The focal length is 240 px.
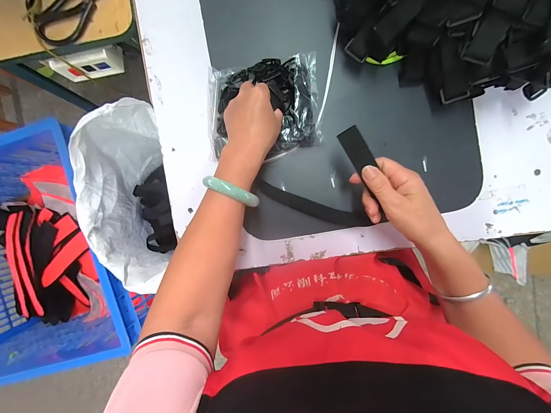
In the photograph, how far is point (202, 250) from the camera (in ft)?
0.839

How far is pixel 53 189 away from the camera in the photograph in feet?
3.019

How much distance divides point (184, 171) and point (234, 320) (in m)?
0.263

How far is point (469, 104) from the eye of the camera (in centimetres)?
36.1

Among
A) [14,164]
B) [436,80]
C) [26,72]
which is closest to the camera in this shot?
[436,80]

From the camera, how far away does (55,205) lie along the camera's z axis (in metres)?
0.956

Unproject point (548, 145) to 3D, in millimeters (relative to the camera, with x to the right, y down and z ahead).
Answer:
(398, -88, 353)

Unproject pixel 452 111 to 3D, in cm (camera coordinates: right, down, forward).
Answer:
(26.6, -14.3, 36.5)

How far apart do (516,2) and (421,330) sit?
13.30 inches

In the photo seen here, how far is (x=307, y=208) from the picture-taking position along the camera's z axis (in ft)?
1.308

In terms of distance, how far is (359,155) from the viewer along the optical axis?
294 millimetres

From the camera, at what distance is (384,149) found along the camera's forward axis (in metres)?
0.378

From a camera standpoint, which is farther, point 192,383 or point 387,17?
point 387,17

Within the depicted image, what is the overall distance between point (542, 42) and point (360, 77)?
192 millimetres

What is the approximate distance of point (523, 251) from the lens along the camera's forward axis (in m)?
0.717

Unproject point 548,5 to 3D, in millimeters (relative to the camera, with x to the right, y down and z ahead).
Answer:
(269, -198, 239)

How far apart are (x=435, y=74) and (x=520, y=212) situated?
24.1 cm

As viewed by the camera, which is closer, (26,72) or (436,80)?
(436,80)

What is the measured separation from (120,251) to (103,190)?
0.143 meters

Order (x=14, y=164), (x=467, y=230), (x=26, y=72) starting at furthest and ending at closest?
(x=14, y=164), (x=26, y=72), (x=467, y=230)

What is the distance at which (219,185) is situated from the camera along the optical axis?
0.284 meters

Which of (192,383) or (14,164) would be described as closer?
(192,383)

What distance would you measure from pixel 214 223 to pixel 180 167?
7.63 inches
